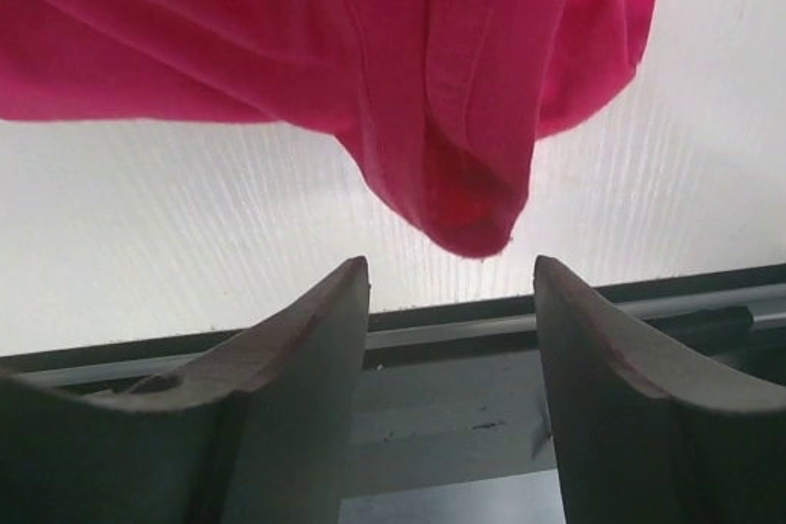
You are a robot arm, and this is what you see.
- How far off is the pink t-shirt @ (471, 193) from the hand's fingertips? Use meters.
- ~0.02 metres.
